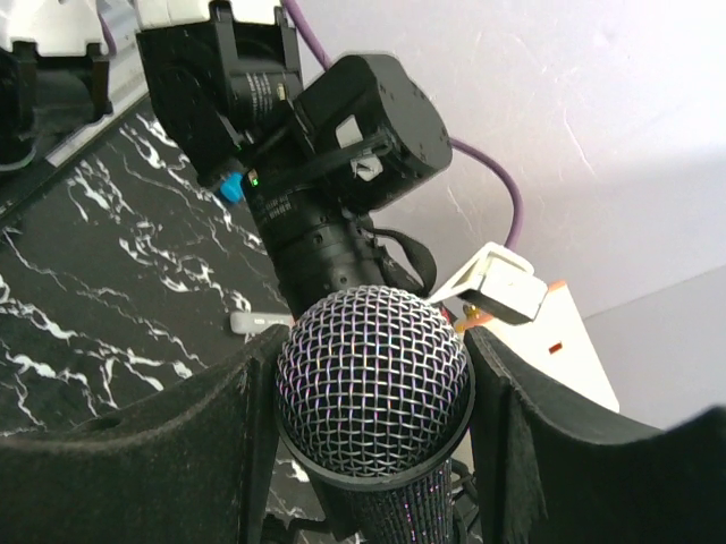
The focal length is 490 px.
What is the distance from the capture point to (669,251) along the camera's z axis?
0.72m

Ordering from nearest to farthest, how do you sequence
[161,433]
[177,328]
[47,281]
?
[161,433] → [47,281] → [177,328]

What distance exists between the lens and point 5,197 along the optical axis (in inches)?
17.11

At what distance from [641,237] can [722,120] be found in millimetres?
198

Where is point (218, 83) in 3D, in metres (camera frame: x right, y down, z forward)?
(-0.071, -0.094, 0.252)

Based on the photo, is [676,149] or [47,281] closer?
[47,281]

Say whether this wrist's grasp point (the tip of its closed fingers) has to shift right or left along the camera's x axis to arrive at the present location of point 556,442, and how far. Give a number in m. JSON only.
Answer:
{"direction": "right", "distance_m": 0.021}

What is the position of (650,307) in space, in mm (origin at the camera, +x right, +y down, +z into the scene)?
(479, 59, 778)

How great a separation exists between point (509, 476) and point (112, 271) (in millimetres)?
468

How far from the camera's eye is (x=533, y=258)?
78.3cm

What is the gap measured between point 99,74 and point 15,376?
23.5cm

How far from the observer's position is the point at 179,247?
535mm

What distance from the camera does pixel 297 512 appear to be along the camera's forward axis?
49.7 cm

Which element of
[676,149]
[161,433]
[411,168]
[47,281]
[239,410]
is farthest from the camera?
[676,149]

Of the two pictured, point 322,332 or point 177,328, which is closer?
point 322,332

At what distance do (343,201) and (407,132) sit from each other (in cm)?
5.1

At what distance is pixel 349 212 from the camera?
264 mm

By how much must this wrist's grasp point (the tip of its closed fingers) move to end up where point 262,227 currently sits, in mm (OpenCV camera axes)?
(-60, -44, 130)

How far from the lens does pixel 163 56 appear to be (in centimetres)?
26.2

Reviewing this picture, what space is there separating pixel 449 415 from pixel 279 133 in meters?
0.20

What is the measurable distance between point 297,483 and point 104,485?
49.8cm

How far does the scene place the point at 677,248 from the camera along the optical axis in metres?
0.72

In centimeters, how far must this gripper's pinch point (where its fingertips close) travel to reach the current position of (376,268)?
12.8

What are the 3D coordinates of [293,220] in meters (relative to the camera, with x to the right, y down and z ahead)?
(-0.036, -0.027, 0.265)

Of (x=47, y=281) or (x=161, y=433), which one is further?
(x=47, y=281)

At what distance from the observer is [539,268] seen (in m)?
0.79

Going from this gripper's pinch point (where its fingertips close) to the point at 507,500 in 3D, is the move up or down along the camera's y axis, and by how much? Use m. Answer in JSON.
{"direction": "down", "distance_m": 0.023}
